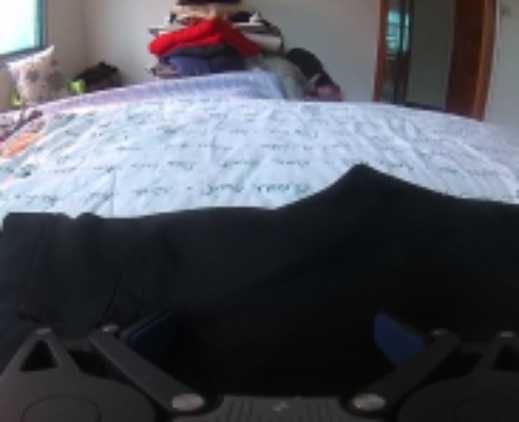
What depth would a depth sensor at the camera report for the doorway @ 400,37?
137.6 in
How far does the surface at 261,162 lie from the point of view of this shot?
13.6 in
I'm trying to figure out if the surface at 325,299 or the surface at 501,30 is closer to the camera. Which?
the surface at 325,299
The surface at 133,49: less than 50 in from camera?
no
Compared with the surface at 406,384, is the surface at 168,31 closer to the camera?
no
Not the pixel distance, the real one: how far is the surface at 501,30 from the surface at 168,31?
85.3 in
